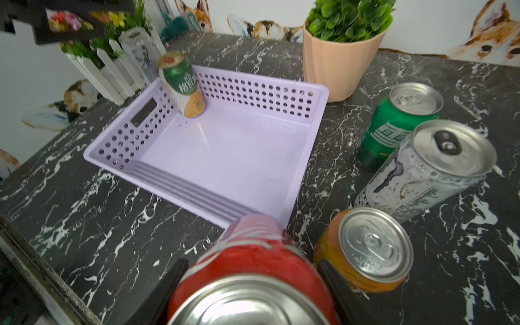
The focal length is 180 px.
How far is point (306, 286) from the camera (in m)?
0.061
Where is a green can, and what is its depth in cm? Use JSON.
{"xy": [412, 105], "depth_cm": 21.7}
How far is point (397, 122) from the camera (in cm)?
22.1
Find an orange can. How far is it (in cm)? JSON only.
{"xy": [365, 244], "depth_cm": 15.0}
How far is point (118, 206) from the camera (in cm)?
33.5
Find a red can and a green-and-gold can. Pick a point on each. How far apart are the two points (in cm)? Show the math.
Red can: at (212, 297), depth ≈ 5.7 cm
Green-and-gold can: at (176, 71), depth ≈ 34.4 cm
Difference in the image plane ≈ 24.1 cm
Depth difference = 34.4 − 5.7 = 28.7 cm
Total distance = √(difference in the image plane² + depth difference²) = √(24.1² + 28.7²) = 37.5 cm
